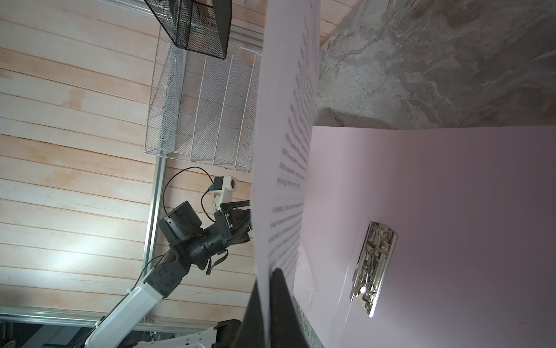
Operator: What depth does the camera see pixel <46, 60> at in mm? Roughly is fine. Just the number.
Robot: 598
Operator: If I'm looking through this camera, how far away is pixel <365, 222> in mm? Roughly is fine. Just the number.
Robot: 257
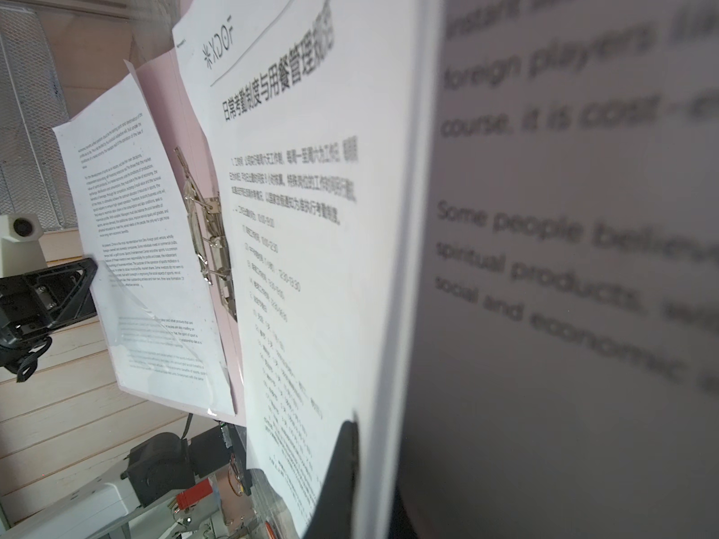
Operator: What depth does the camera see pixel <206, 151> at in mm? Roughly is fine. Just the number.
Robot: 204
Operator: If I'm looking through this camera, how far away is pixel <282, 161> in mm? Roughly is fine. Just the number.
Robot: 116
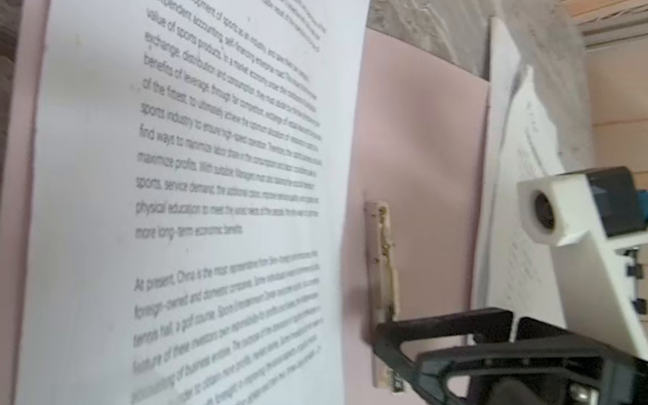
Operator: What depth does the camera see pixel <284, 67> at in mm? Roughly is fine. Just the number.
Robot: 257
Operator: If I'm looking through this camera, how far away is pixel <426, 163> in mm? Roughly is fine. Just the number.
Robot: 409
